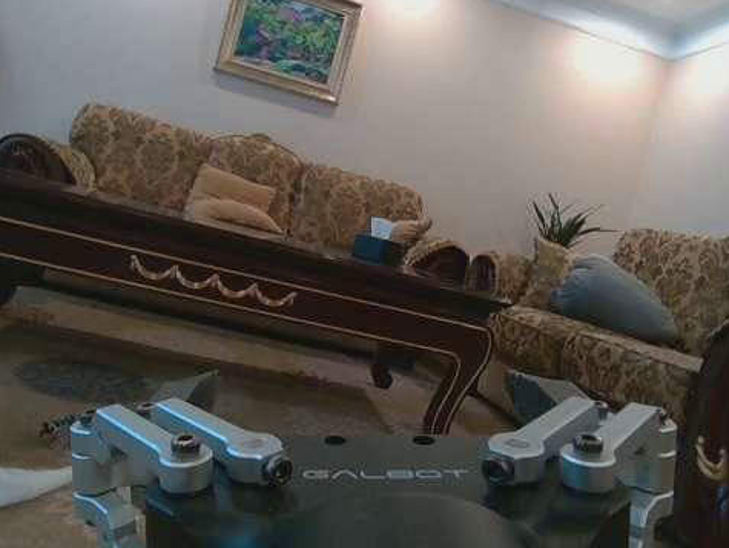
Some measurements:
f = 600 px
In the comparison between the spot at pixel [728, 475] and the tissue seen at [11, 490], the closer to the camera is the tissue seen at [11, 490].
